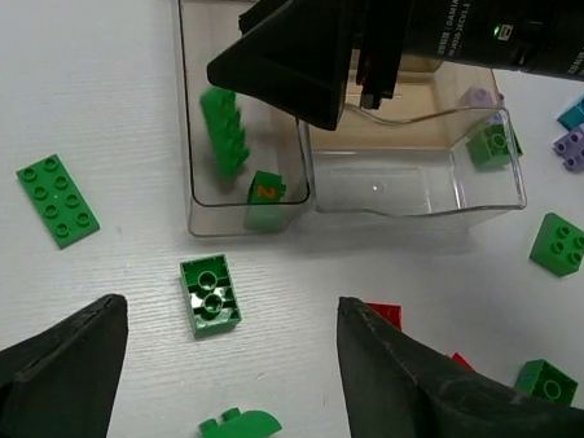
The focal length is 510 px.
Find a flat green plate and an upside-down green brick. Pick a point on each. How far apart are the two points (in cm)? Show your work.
Flat green plate: at (57, 200), depth ~ 35.9 cm
Upside-down green brick: at (210, 294), depth ~ 34.3 cm
Gap in the image plane ~ 12.7 cm
Depth gap = 35.9 - 34.3 = 1.6 cm
Distance = sqrt(gap in the image plane**2 + depth gap**2) = sqrt(12.7**2 + 1.6**2) = 12.8 cm
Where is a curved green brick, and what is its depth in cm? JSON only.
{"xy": [238, 433], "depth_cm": 31.0}
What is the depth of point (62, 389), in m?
0.100
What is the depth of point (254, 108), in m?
0.421
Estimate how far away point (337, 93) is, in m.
0.248
